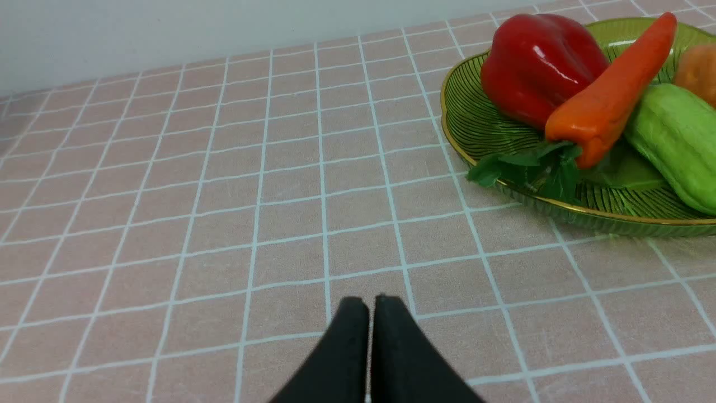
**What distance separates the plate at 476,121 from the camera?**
About 14.8 inches

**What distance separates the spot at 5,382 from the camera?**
About 10.5 inches

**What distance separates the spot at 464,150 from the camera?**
About 13.4 inches

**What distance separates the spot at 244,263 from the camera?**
About 12.3 inches

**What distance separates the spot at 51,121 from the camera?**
About 18.9 inches

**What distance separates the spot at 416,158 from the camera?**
About 14.7 inches

